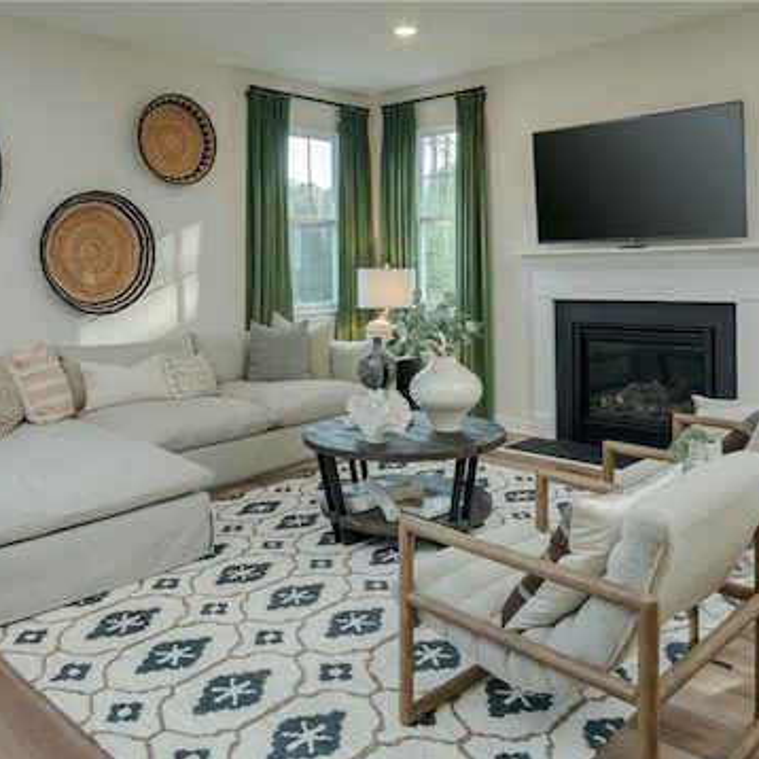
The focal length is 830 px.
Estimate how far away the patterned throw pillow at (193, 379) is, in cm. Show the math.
Opposite edges: (165, 376), (215, 376)
True span ≈ 30.0 cm
Apparent span = 215 - 165 = 50 px
Distance = focal length × true span / apparent span = 830 × 30.0 / 50 = 498.0 cm
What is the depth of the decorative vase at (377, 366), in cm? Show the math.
Opposite edges: (376, 337), (376, 390)
True span ≈ 25.2 cm
Apparent span = 390 - 337 = 53 px
Distance = focal length × true span / apparent span = 830 × 25.2 / 53 = 394.6 cm
